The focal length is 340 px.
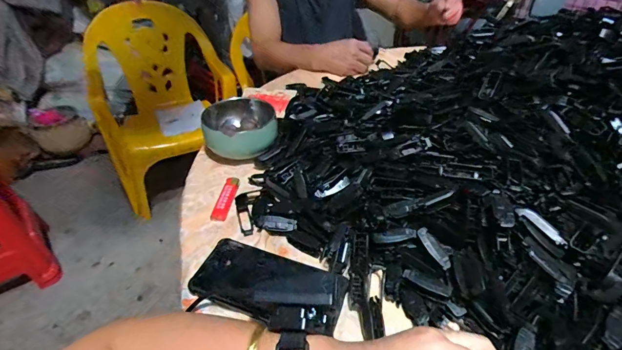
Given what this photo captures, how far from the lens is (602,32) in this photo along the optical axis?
0.446 meters

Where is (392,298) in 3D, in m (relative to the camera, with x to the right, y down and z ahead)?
(0.087, 0.133, 0.362)

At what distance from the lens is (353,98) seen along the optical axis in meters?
0.532

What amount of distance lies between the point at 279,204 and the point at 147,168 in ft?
3.711

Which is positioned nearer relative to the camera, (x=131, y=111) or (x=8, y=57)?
(x=8, y=57)

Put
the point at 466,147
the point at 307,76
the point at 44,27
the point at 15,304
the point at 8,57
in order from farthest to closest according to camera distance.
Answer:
the point at 44,27 → the point at 8,57 → the point at 15,304 → the point at 307,76 → the point at 466,147

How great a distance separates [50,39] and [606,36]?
214.5cm

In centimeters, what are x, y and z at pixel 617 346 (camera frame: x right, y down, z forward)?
(25.8, 14.5, 28.5)

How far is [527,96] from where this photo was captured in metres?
0.435

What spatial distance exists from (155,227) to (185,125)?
47.9 centimetres

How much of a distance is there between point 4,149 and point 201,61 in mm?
1097

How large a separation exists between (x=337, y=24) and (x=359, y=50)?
488 millimetres

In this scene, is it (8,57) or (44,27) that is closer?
(8,57)

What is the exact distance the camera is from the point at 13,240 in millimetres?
1144

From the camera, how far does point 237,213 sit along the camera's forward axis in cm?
46.5

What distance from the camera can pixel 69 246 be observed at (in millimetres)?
1422

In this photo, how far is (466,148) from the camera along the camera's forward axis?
1.341 ft

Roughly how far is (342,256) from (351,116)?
22.0 centimetres

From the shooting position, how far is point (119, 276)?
4.406 ft

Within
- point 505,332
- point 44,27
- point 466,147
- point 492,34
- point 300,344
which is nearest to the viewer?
point 300,344

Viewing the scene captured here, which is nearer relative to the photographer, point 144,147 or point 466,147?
point 466,147

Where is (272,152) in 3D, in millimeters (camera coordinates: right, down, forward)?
(-62, -36, 544)

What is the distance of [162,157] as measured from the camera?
54.53 inches
